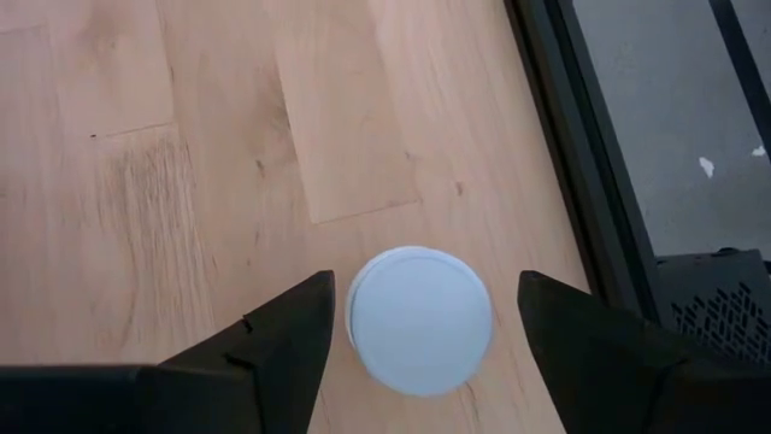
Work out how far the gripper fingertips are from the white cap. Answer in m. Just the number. 0.015
